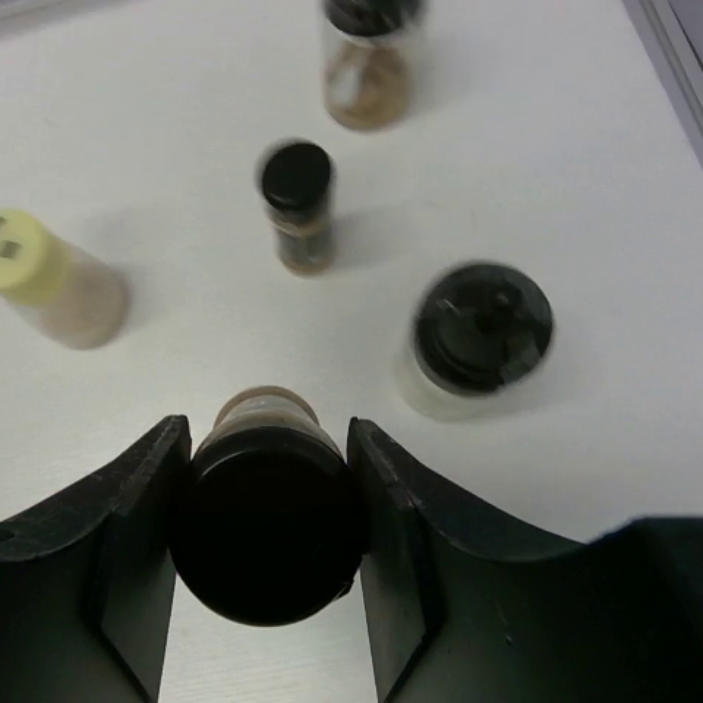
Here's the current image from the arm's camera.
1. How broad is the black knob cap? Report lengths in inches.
2.5 inches
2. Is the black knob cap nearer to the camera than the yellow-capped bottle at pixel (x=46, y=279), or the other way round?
the black knob cap
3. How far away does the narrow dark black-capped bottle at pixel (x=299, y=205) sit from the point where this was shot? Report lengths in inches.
11.9 inches
